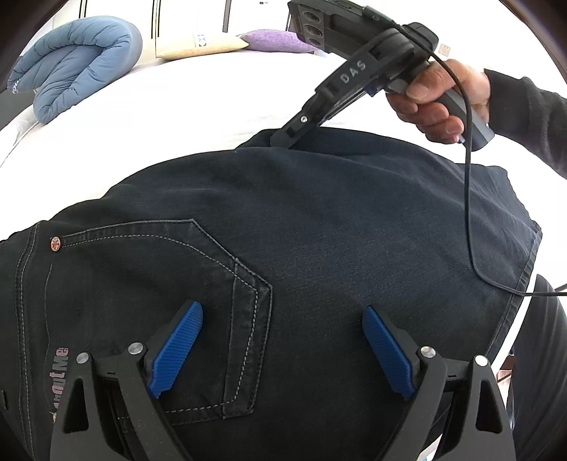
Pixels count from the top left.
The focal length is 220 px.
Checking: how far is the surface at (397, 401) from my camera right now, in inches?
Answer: 3.3
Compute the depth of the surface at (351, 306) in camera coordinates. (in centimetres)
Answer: 11.5
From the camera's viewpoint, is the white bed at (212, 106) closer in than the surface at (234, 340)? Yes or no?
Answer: No
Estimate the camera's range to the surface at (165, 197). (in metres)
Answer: 0.140
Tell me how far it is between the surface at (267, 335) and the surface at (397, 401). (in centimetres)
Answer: 8.5
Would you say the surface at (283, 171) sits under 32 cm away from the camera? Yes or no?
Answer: Yes
